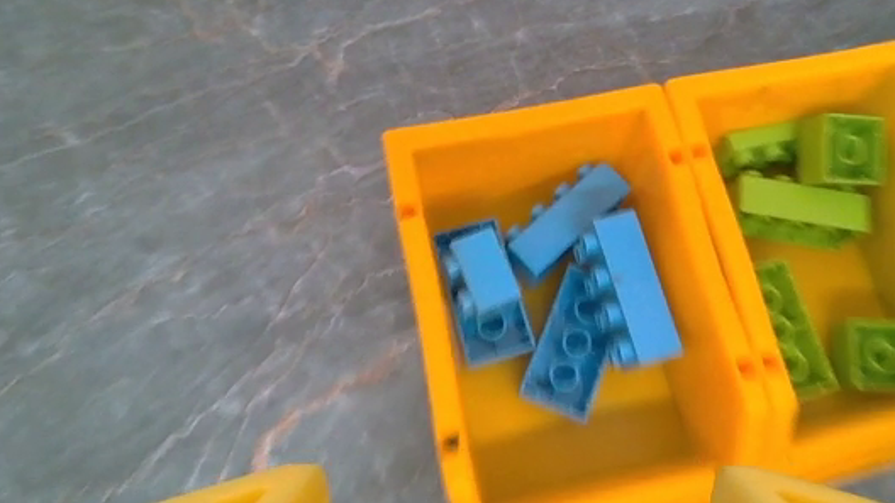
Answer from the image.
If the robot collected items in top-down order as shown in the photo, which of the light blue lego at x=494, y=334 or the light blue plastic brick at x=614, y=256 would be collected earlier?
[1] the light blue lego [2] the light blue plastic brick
2
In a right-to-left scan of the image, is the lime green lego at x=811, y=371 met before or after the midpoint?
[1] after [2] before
2
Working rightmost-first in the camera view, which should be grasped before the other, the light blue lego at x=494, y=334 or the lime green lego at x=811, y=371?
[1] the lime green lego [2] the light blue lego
1
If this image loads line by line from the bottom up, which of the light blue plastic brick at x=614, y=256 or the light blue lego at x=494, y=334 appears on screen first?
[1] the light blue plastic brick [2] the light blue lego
2
